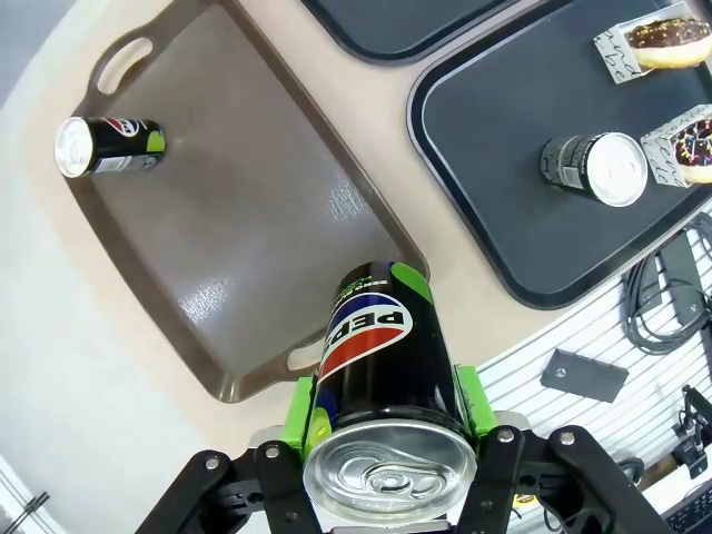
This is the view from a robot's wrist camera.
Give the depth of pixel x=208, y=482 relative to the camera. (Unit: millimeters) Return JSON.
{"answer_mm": 87}

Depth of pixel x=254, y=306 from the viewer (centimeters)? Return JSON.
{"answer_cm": 41.9}

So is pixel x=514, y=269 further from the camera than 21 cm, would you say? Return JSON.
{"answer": true}

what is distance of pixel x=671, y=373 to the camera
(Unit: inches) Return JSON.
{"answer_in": 22.1}

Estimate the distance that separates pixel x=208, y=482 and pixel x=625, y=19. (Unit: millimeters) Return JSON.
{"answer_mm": 489}

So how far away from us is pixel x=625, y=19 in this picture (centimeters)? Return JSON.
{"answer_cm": 28.3}

